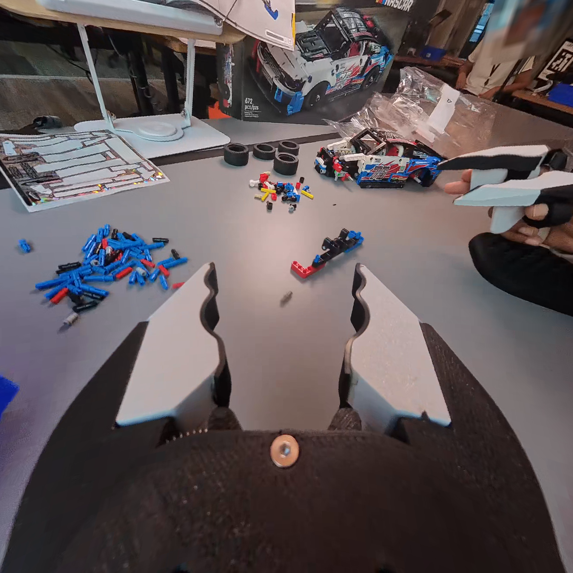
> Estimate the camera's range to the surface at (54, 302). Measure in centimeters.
20.1 cm
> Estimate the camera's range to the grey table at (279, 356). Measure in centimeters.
20.7 cm
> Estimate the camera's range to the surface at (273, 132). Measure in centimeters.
55.7 cm
